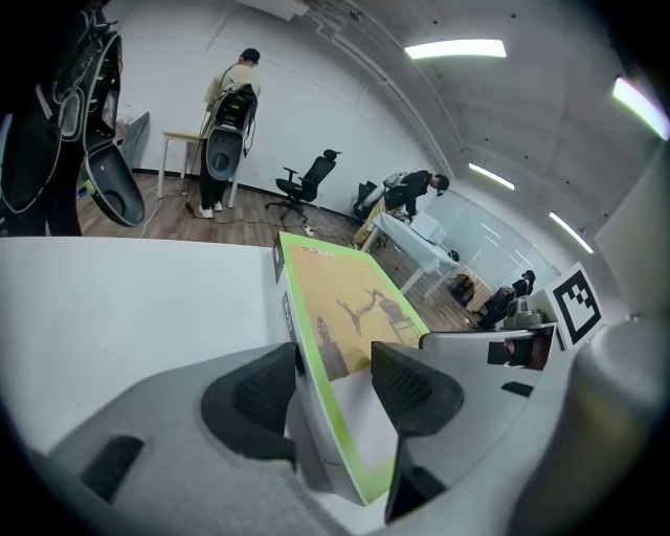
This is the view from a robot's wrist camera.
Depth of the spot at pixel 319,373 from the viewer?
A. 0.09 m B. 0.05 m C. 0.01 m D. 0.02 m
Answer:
A
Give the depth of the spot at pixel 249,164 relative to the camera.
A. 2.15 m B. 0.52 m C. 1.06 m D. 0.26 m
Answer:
A
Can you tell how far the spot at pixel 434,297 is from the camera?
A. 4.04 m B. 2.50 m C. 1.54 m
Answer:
B
